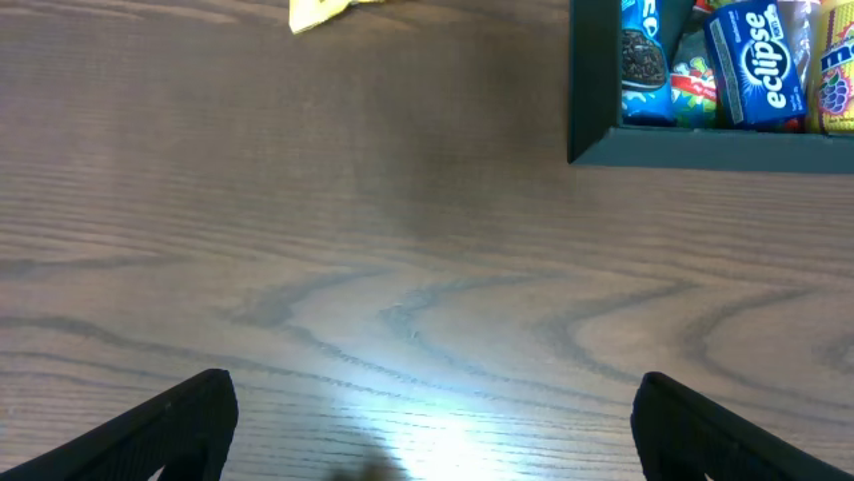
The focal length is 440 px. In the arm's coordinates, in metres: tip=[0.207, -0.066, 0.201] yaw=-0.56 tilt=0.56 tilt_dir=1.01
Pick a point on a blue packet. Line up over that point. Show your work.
Blue packet: at (761, 92)
Where the gripper would land: (428, 319)
Error right in the image: about 0.200 m
Error up in the image: about 0.140 m
Image right, in the arm's axes = (cos(yaw), sin(yaw)) = (cos(-0.56), sin(-0.56)) = (0.847, -0.531)
Image up, in the arm's axes = (-sin(yaw), cos(yaw)) = (0.531, 0.847)
Move = error right * image right + error up * image up = 0.200 * (0.847, -0.531) + 0.140 * (0.531, 0.847) = (0.244, 0.012) m
New position = tip + move = (0.207, -0.066) + (0.244, 0.012) = (0.451, -0.054) m
Distance to move = sqrt(0.244^2 + 0.012^2) = 0.244 m
Lined up before moving (within 0.02 m)? 0.244 >= 0.02, so no
